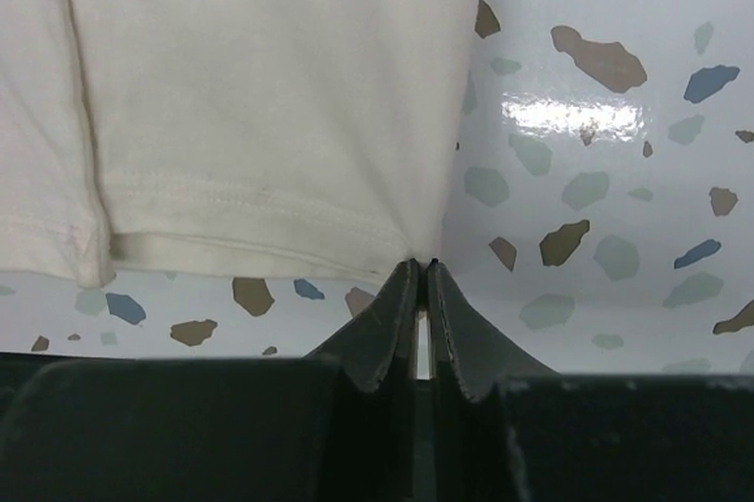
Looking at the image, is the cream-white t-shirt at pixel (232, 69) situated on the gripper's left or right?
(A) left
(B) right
A
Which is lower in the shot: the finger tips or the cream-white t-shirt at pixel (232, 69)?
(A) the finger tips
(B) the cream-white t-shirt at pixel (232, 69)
A
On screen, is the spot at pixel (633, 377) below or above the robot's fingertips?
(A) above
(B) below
B
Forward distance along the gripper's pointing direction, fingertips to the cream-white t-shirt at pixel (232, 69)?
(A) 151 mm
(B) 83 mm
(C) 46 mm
C
